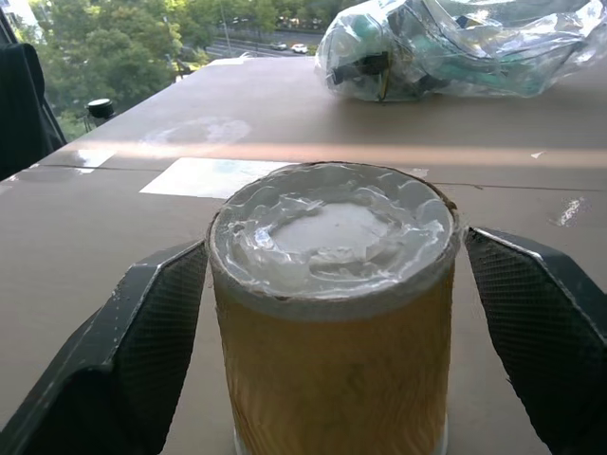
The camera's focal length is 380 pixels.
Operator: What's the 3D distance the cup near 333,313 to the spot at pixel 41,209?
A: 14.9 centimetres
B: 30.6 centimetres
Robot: B
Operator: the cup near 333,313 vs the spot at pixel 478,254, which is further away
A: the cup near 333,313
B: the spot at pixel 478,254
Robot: B
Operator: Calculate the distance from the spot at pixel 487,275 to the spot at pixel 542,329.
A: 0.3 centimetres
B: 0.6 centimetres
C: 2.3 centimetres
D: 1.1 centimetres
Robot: C
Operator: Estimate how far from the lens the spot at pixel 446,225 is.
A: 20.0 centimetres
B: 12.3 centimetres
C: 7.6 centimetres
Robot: C
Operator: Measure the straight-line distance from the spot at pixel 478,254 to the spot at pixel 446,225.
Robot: 2.4 centimetres
